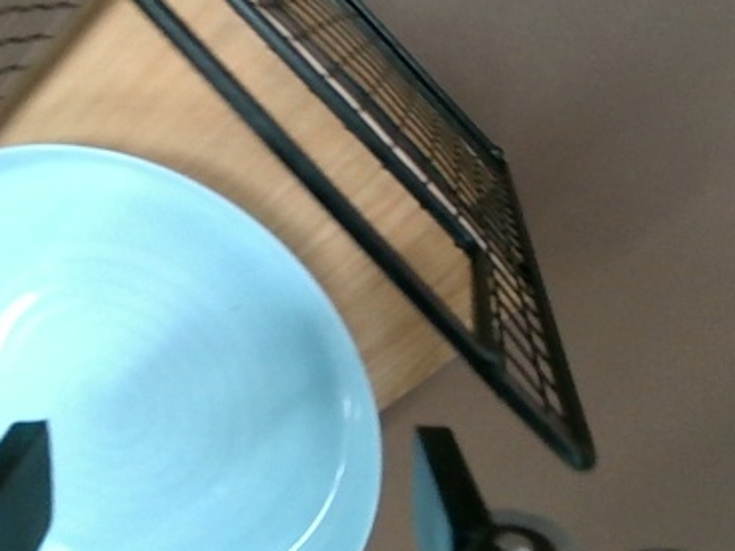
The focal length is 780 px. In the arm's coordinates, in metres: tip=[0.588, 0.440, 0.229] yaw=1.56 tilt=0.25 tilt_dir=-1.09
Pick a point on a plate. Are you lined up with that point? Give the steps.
Plate: at (95, 395)
Going straight down, the gripper lands at: (299, 331)
Offset right in the picture ≈ -0.068 m
Offset up in the picture ≈ -0.030 m
Picture right, in the arm's axes = (cos(yaw), sin(yaw)) = (cos(1.56), sin(1.56)) = (0.011, 1.000)
Picture up, in the arm's axes = (-sin(yaw), cos(yaw)) = (-1.000, 0.011)
Move = offset right * picture right + offset up * picture up = -0.068 * (0.011, 1.000) + (-0.030) * (-1.000, 0.011) = (0.029, -0.068) m
Goal = tip + move = (0.588, 0.440) + (0.029, -0.068) = (0.617, 0.372) m
Length of the move = sqrt(0.029^2 + (-0.068)^2) = 0.074 m
Lined up (within 0.02 m)? 0.074 >= 0.02, so no
